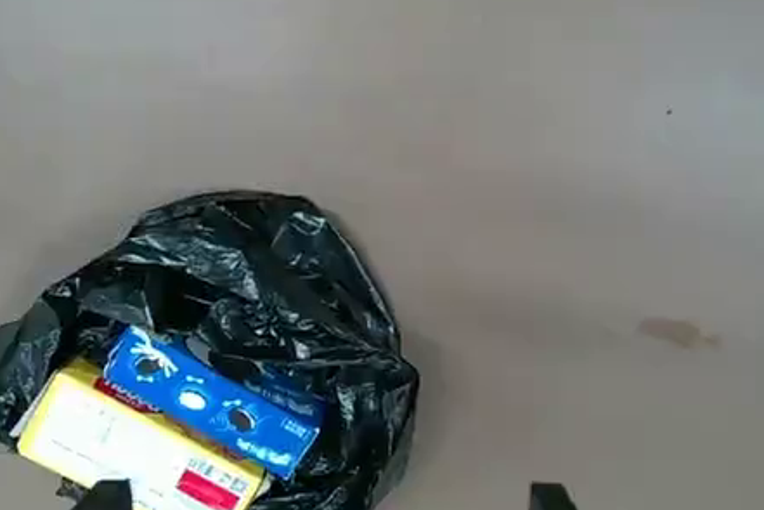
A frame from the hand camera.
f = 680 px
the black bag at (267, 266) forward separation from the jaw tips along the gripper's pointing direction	33.5 cm
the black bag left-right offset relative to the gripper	7.2 cm to the left
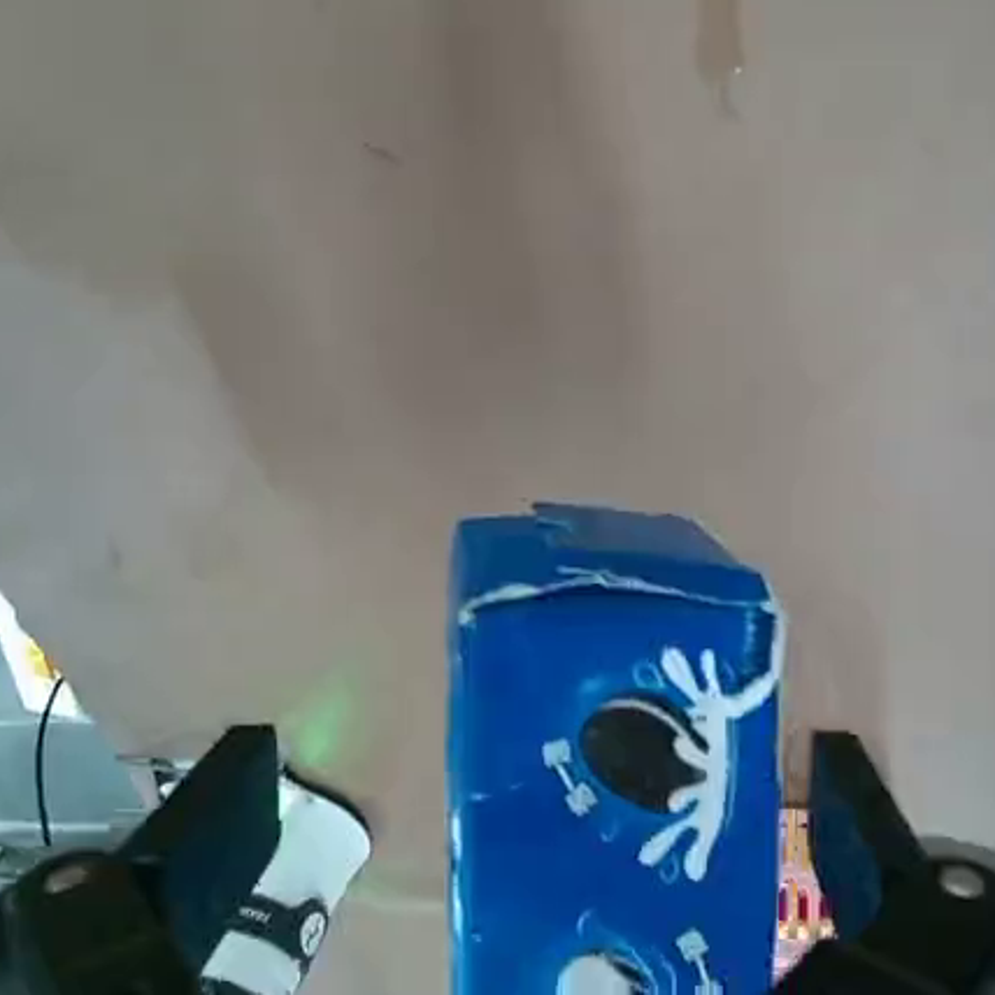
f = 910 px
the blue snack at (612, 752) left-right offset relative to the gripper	1.1 cm to the right
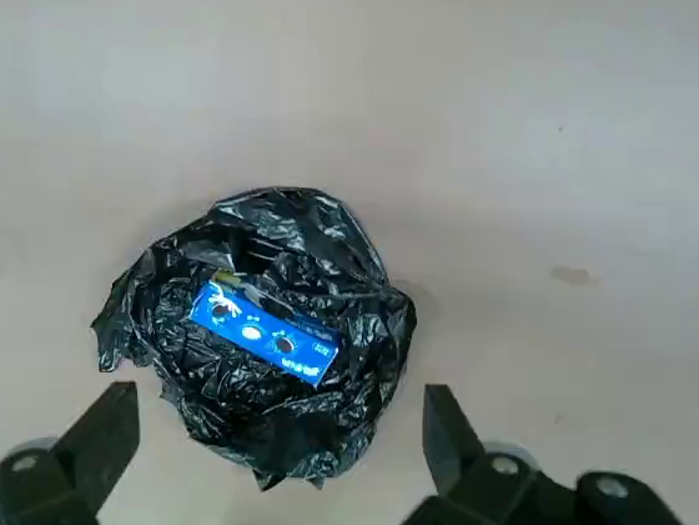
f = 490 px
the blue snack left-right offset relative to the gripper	5.2 cm to the left
